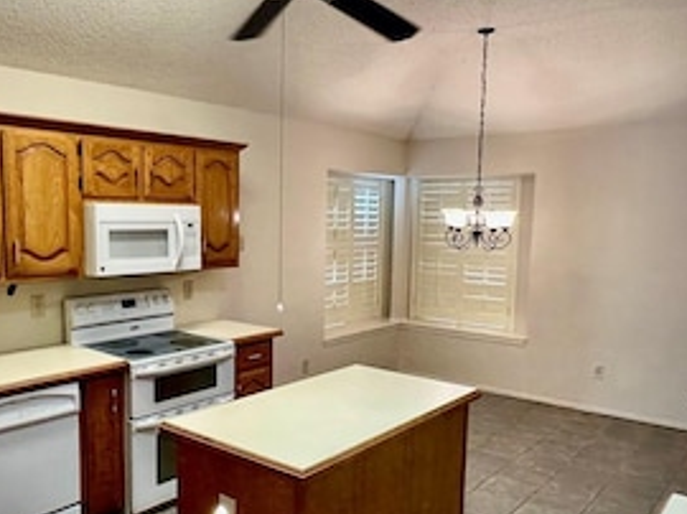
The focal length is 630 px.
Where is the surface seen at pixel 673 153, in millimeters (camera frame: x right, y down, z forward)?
(2493, -769, 5128)

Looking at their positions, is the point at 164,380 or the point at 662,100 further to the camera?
the point at 662,100

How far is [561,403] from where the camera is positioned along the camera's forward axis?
569 centimetres

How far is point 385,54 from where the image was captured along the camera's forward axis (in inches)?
173

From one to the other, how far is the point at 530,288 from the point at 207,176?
3202 millimetres

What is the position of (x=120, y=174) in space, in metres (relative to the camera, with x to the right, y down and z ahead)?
(-1.30, -0.46, 3.53)

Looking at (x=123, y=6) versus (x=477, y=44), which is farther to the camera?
(x=477, y=44)

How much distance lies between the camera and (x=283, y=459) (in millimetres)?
1981

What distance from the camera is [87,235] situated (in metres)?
3.35

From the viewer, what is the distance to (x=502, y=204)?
6.01 m

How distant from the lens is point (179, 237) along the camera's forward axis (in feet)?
12.4

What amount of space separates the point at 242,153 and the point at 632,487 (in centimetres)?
350

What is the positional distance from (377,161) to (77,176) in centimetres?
332

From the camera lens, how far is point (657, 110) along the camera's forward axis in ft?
16.5

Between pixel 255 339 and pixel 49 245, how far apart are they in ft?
4.75

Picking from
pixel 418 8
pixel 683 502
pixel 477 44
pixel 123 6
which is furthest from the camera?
pixel 477 44

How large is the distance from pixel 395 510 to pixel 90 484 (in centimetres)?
169

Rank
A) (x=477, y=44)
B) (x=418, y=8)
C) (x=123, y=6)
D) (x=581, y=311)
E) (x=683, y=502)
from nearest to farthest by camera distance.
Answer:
(x=683, y=502)
(x=123, y=6)
(x=418, y=8)
(x=477, y=44)
(x=581, y=311)

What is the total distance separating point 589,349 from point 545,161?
1671 mm

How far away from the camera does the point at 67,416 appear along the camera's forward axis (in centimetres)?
299

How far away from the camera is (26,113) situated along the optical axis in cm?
345

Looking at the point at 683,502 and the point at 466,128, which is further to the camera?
the point at 466,128

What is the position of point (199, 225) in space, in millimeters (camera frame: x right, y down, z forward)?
(-955, -191, 3990)
